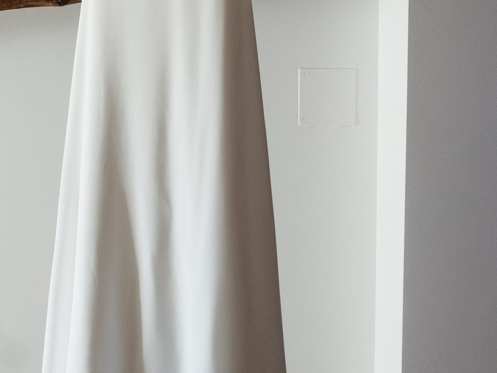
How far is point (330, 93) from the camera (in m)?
2.165
